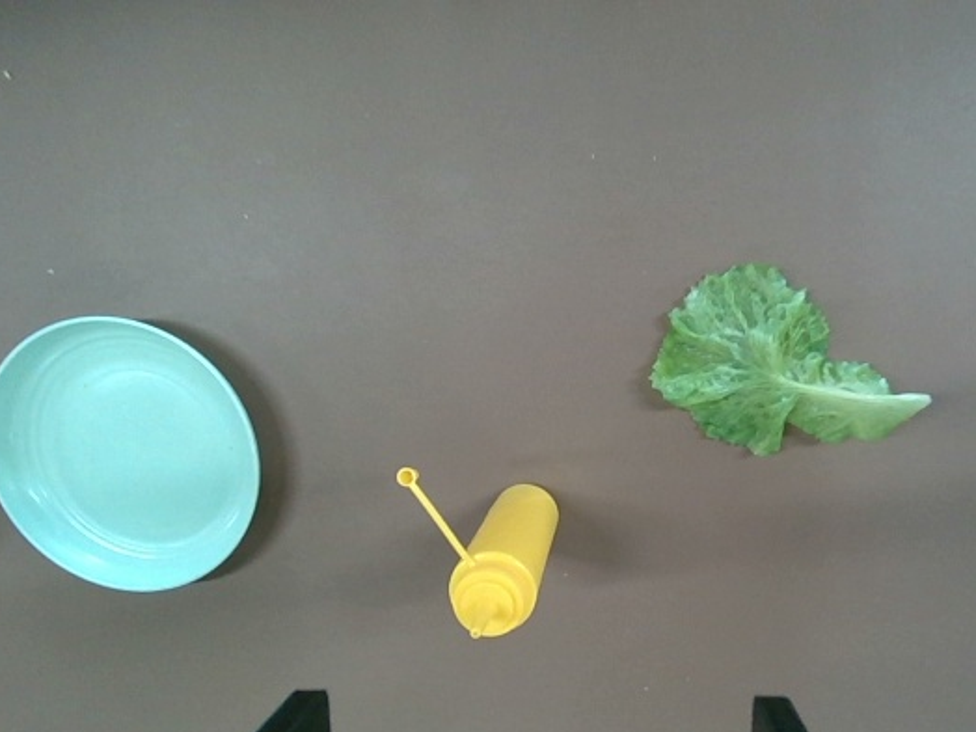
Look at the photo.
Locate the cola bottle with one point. not found
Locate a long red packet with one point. no long red packet visible
Where in the image can you see a yellow squeeze bottle? (501, 561)
Can you see a green lettuce leaf? Write 1 for yes and 0 for no. 1
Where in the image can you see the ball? not in the image
